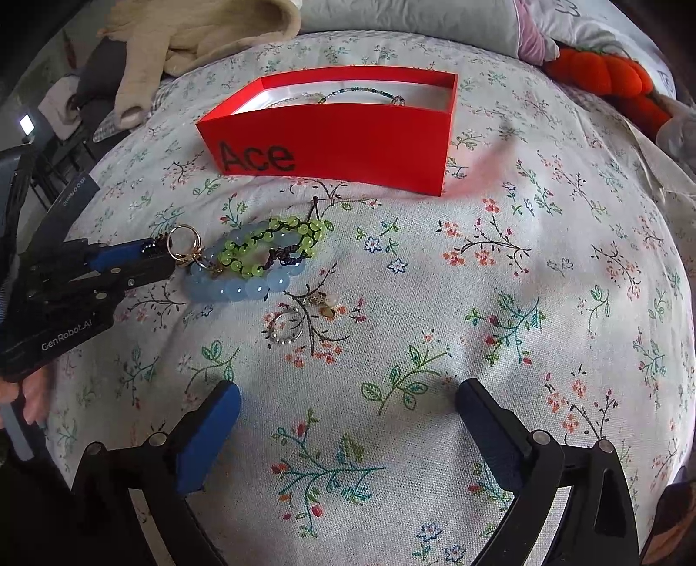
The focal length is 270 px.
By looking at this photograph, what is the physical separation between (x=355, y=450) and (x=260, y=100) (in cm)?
26.6

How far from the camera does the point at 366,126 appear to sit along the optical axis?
0.388ft

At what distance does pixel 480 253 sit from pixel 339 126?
0.341 feet

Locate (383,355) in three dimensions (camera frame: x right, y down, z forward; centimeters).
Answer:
(1.4, 2.1, 11.2)

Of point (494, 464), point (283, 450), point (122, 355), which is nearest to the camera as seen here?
point (494, 464)

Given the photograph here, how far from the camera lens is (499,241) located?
0.439 ft

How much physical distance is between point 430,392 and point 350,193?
121 millimetres

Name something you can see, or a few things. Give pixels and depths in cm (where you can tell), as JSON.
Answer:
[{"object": "small silver ring", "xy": [285, 328]}, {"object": "green bead bracelet", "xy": [273, 243]}, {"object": "small charm", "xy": [324, 304], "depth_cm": 12.6}, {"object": "blue bead bracelet", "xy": [244, 285]}]

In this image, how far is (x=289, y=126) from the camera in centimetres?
13.1

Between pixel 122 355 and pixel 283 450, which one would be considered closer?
pixel 283 450

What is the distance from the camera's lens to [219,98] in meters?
0.303

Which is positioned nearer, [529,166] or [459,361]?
[459,361]

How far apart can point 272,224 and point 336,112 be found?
0.237 ft

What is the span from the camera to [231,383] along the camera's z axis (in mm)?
98

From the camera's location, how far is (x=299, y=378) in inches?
4.28

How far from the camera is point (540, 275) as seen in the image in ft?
0.399

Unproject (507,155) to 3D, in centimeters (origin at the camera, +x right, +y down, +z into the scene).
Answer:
(12.5, -11.9, 16.0)

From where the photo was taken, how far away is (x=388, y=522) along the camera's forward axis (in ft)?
0.258
